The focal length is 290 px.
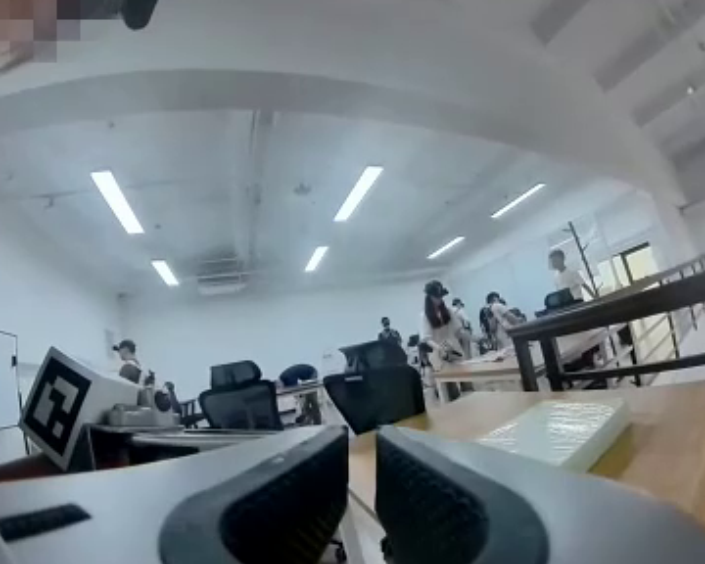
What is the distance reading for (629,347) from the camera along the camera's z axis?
1.611 meters

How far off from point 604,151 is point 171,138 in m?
4.426

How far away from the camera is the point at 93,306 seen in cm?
438.2

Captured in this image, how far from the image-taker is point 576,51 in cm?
256.4

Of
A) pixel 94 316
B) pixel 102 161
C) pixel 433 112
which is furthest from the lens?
pixel 94 316

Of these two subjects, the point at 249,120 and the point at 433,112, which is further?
the point at 249,120

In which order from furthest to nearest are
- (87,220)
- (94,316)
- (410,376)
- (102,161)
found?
(94,316), (87,220), (102,161), (410,376)

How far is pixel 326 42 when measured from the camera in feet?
3.983

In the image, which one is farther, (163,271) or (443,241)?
(443,241)

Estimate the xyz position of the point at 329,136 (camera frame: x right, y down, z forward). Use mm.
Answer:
(-270, -1714, 3281)

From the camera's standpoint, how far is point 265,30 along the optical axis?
111.1cm

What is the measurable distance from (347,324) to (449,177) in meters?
3.714

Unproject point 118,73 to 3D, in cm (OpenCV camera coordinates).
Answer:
(-89.9, -79.6, 82.6)

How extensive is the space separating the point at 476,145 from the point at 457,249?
297.9 cm

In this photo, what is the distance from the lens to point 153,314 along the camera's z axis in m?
5.362

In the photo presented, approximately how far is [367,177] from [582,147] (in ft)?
7.043

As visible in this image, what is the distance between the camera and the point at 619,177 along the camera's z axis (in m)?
2.665

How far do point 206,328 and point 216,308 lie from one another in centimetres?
44.4

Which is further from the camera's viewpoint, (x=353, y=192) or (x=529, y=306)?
(x=529, y=306)

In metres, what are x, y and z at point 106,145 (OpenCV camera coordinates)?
(-2.553, -1.408, 2.422)

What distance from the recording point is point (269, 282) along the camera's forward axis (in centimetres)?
625.6

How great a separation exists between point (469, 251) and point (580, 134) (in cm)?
465.8

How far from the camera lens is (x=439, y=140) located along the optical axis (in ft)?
12.384
